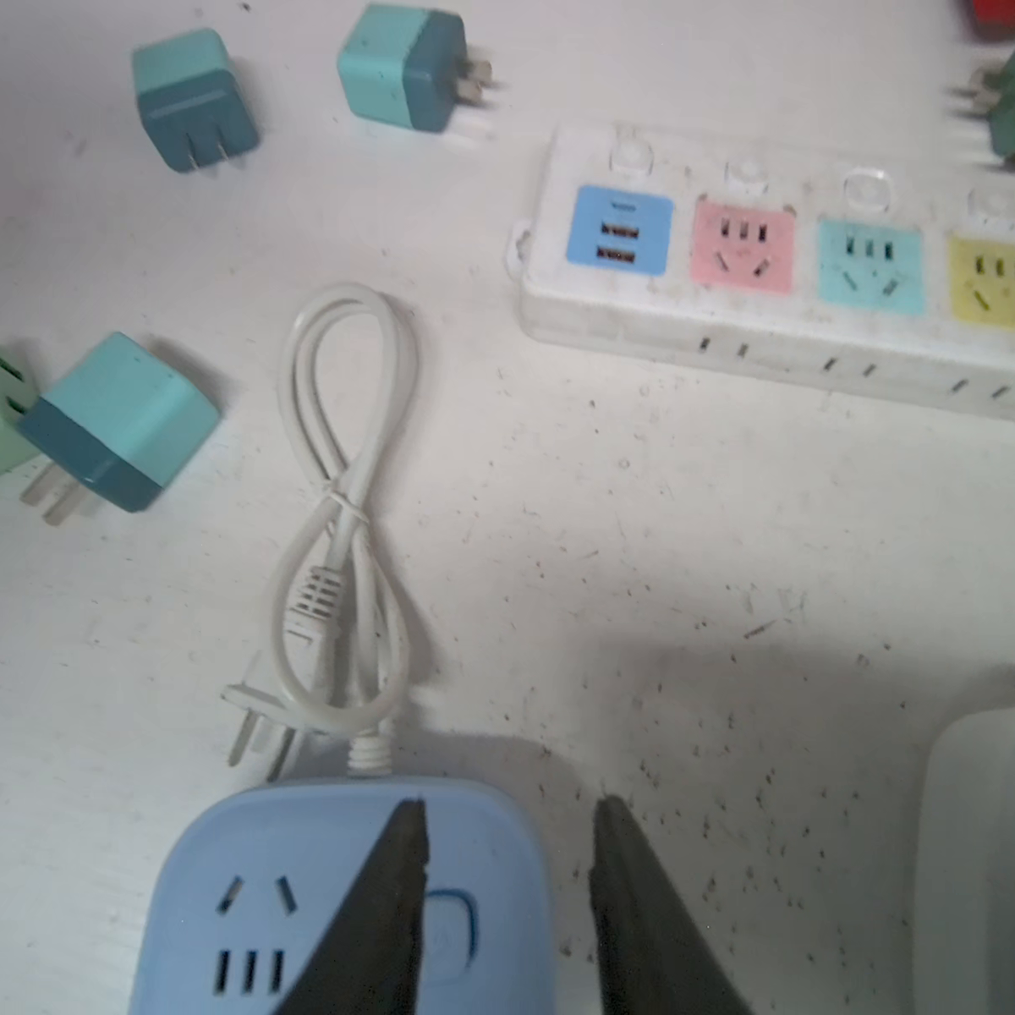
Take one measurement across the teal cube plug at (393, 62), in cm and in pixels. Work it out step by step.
Real span: about 6.5 cm
Edges: (342, 51), (488, 83)
Apparent span = sqrt((488 - 342)^2 + (83 - 51)^2) = 149 px
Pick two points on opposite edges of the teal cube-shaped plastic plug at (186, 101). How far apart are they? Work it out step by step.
Real span: about 4.2 cm
Edges: (141, 119), (238, 82)
Apparent span = sqrt((238 - 141)^2 + (119 - 82)^2) = 104 px
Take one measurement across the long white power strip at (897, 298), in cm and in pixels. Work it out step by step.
Real span: about 7.9 cm
Edges: (883, 396), (918, 166)
Apparent span = sqrt((918 - 883)^2 + (396 - 166)^2) = 233 px
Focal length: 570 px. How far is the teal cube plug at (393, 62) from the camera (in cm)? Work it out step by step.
Depth = focal length * real span / apparent span = 570 * 6.5 / 149 = 24.9 cm
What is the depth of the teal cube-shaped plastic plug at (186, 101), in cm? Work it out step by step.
Depth = focal length * real span / apparent span = 570 * 4.2 / 104 = 23.0 cm
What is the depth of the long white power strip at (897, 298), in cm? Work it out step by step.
Depth = focal length * real span / apparent span = 570 * 7.9 / 233 = 19.3 cm
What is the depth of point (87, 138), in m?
0.266
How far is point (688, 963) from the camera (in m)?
0.061
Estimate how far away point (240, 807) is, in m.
0.146
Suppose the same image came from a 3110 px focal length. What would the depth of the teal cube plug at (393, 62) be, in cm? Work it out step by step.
Depth = focal length * real span / apparent span = 3110 * 6.5 / 149 = 135.7 cm
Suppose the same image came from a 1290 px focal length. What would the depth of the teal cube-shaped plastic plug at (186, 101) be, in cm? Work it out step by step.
Depth = focal length * real span / apparent span = 1290 * 4.2 / 104 = 52.1 cm
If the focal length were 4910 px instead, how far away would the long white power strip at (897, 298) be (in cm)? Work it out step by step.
Depth = focal length * real span / apparent span = 4910 * 7.9 / 233 = 166.5 cm
